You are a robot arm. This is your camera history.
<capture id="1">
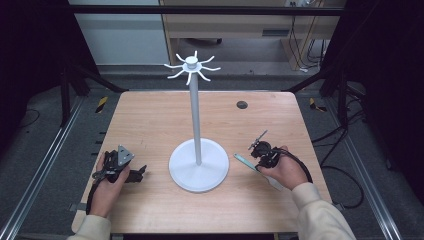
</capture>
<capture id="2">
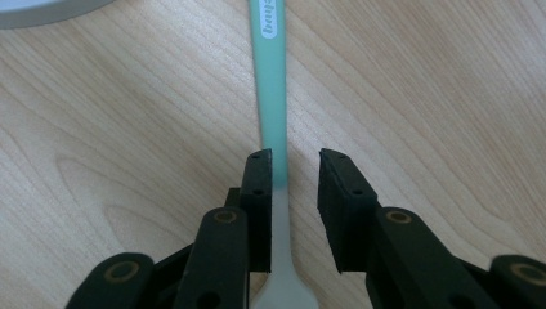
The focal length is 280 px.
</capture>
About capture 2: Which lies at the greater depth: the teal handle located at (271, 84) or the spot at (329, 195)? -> teal handle located at (271, 84)
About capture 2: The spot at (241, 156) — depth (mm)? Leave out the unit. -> 126
